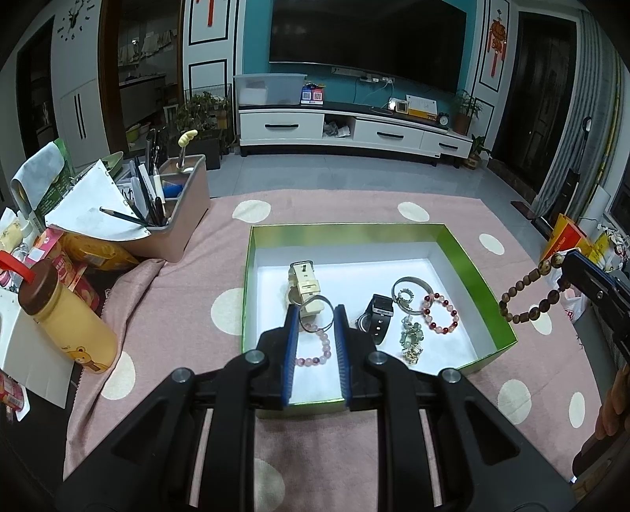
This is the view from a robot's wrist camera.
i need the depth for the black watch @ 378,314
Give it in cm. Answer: About 21.8 cm.
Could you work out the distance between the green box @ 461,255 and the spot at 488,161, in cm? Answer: About 292.2 cm.
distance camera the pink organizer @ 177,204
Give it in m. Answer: About 0.304 m.
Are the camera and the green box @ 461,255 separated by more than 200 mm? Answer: Yes.
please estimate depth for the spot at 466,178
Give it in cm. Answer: About 186.7 cm.
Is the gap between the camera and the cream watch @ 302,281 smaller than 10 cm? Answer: No.
